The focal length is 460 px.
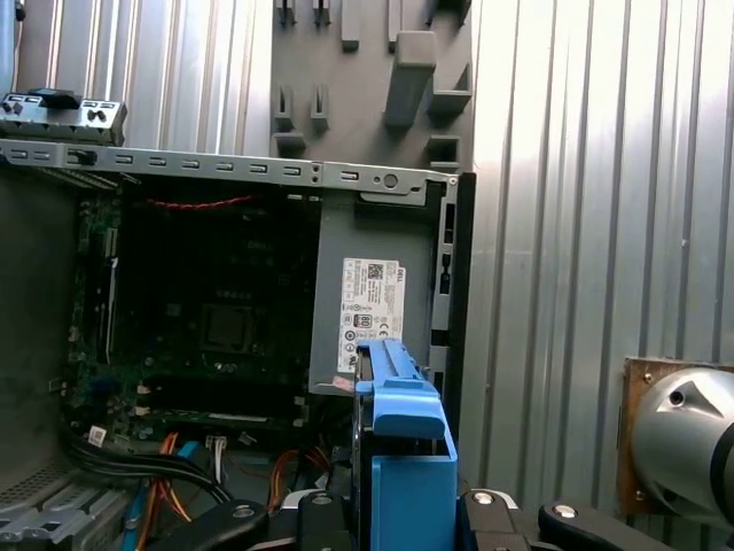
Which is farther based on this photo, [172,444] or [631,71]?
[631,71]

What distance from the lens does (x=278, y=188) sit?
0.312 metres

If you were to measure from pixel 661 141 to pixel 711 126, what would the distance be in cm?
5.8

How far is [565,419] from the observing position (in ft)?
1.540

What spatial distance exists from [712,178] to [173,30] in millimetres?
591

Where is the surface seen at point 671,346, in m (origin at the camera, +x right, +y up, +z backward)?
(0.321, -0.068, -0.474)

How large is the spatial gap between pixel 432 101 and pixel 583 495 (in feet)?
1.411

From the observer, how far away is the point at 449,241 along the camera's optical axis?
301 mm

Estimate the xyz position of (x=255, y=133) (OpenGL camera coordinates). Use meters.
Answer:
(-0.116, 0.153, -0.468)

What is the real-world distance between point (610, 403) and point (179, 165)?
463 millimetres

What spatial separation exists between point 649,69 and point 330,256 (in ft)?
1.395

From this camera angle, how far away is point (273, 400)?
1.437 feet

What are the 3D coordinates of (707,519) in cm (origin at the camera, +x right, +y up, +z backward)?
(31.5, -22.1, -41.7)

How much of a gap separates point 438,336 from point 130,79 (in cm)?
41.8

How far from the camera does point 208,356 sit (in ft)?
1.452

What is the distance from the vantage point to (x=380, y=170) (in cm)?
29.6

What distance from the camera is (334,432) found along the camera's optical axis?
43.8cm

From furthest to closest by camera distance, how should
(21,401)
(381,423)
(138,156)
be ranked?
(21,401), (138,156), (381,423)

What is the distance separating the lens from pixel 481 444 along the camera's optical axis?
1.531 ft

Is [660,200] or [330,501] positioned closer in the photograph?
[330,501]

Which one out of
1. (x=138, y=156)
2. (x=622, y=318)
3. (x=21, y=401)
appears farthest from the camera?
(x=622, y=318)

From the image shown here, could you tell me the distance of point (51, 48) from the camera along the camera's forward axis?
0.464 metres
